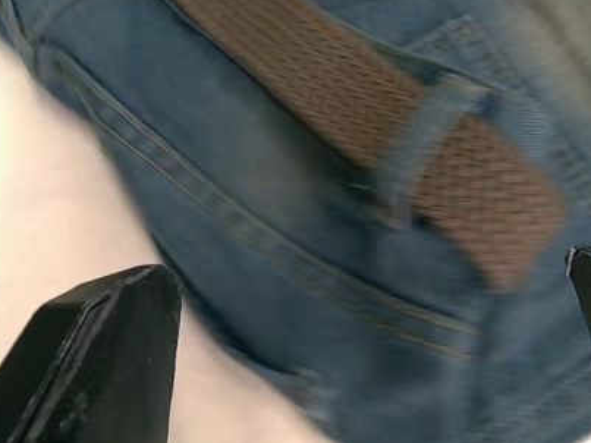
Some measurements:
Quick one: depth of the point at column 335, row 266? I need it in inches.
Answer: 6.7 inches
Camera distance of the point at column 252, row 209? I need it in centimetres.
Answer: 17.7 centimetres
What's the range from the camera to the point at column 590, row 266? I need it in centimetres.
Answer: 9.2 centimetres
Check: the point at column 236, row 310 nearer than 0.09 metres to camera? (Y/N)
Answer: N
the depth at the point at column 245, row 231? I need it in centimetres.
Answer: 17.7 centimetres
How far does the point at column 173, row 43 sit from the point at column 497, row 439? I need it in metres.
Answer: 0.162 metres
